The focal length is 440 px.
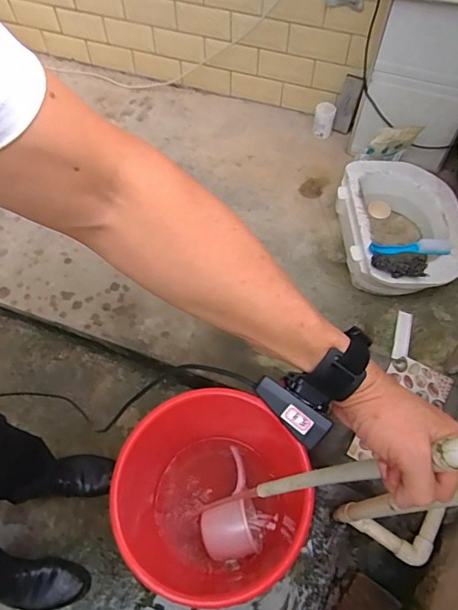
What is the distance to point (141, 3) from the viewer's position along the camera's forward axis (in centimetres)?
156.9

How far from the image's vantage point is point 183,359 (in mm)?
1224

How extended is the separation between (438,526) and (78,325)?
1029 mm

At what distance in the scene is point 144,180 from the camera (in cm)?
28.6

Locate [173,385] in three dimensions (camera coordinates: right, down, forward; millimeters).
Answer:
(-158, 230, 1256)

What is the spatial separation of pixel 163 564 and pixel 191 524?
4.01 inches

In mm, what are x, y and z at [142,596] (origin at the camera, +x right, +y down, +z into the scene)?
(-198, 670, 1018)

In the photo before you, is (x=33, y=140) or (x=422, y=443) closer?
(x=33, y=140)

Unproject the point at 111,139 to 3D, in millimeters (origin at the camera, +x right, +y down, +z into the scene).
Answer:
(-73, -103, 276)

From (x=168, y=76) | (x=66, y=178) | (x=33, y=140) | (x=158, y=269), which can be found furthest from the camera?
(x=168, y=76)

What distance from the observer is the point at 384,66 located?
1.35m

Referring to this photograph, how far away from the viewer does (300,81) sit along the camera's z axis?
1.63 meters

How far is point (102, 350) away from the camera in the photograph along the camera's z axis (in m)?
1.32

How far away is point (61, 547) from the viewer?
1.07 meters

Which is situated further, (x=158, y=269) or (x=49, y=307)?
(x=49, y=307)

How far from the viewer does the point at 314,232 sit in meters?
1.41

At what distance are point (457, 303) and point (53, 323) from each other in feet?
3.90

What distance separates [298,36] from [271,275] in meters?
1.49

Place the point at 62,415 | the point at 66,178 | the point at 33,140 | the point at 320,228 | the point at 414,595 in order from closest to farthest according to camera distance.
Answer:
the point at 33,140 < the point at 66,178 < the point at 414,595 < the point at 62,415 < the point at 320,228

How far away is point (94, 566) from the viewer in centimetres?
105.0

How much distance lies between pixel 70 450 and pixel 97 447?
69mm

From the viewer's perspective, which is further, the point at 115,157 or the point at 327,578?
the point at 327,578

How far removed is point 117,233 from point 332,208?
1295mm
